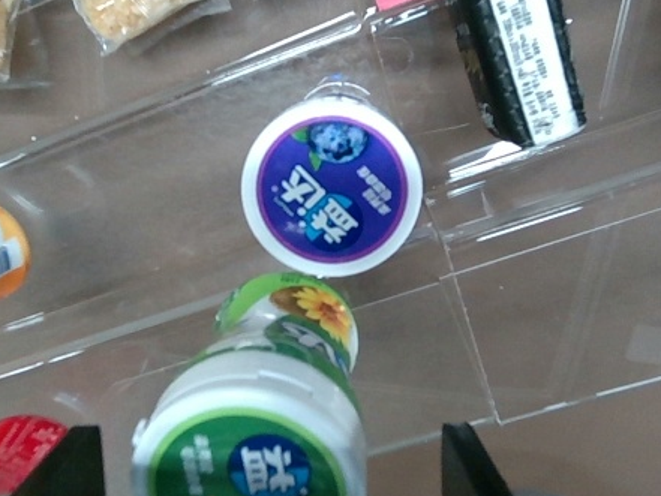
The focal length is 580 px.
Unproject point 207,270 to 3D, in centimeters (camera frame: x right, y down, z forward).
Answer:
(-7.7, 1.4, 36.1)

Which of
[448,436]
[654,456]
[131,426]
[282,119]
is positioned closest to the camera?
[448,436]

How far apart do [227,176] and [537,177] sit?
7.16 inches

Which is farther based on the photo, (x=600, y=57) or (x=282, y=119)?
(x=600, y=57)

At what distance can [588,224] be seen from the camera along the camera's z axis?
341 mm

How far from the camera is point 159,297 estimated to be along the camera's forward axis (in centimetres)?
36.0

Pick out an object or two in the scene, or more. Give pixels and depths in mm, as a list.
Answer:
- blue-lidded bottle [333, 186]: 172 mm
- green gum [254, 465]: 130 mm

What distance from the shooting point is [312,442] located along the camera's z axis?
0.420 feet

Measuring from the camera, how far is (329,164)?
0.558 feet

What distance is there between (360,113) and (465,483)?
0.331ft

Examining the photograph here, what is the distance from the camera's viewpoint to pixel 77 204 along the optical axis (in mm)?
354

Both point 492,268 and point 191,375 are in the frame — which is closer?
point 191,375

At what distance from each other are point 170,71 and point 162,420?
0.250 m

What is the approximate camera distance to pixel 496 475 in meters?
0.116

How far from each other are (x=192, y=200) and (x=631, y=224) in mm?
260

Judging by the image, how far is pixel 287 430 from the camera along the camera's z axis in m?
0.127

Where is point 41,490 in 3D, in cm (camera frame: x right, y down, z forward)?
(-5.5, 4.7, 10.9)

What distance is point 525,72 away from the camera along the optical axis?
188 millimetres
